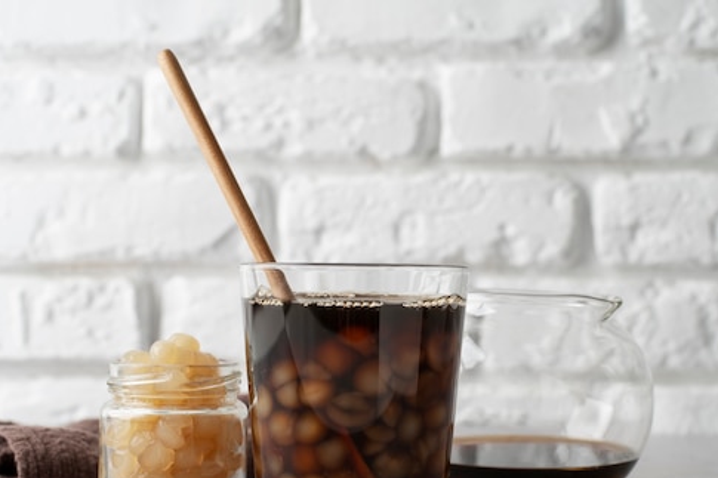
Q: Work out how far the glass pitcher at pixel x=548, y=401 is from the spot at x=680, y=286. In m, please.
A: 0.362 metres
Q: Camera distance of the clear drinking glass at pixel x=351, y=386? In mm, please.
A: 621 millimetres
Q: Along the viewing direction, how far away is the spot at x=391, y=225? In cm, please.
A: 108.6 centimetres
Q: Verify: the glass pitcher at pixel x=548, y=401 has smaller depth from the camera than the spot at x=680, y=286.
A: Yes
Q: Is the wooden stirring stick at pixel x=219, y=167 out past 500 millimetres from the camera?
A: Yes
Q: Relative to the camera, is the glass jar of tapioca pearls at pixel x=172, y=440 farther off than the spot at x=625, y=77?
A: No
